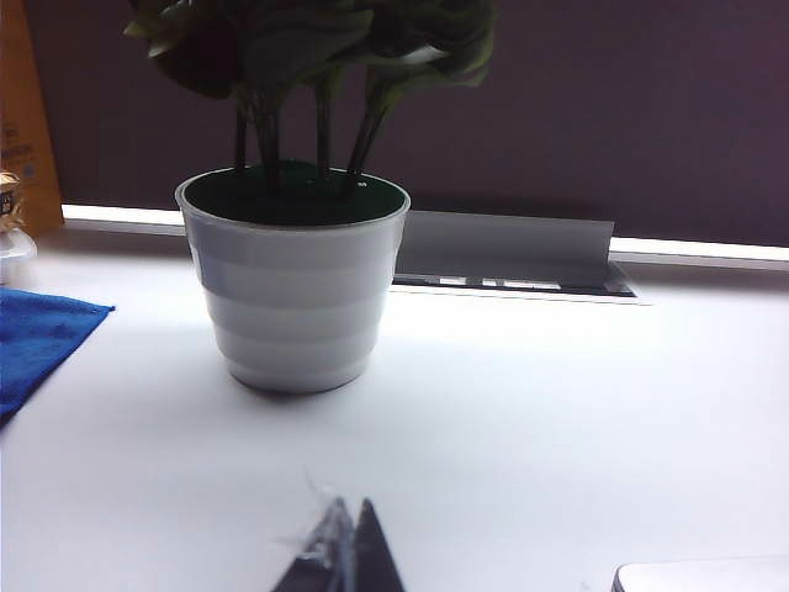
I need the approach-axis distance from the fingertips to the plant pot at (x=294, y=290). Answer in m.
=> 0.242
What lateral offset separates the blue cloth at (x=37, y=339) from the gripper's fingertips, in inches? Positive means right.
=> -11.0
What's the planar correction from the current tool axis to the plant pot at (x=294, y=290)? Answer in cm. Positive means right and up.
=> -6.2, -8.6
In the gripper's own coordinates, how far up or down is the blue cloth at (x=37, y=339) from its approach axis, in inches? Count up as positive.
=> -6.3
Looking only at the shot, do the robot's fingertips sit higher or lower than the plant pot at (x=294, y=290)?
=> lower
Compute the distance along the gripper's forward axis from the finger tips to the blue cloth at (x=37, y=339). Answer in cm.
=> 29.8
